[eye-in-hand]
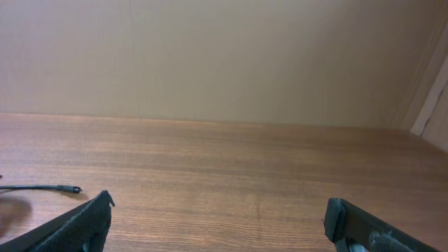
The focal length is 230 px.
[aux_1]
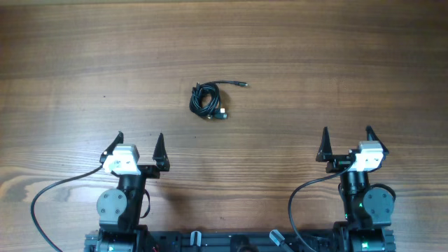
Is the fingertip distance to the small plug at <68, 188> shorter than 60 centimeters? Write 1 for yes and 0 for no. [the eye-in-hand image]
1
